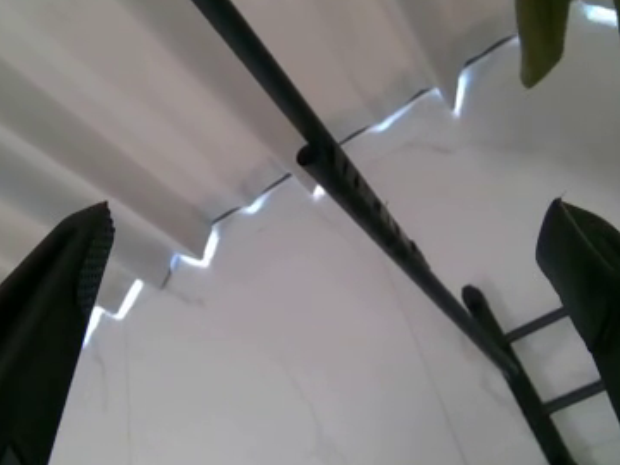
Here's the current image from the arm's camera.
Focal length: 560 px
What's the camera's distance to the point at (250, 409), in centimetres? 129.7 centimetres.
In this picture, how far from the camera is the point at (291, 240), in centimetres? About 147.4 centimetres from the camera.
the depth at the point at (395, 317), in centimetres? It's roughly 122.5 centimetres from the lens.
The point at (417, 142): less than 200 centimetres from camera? yes
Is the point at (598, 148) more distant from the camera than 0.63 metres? yes
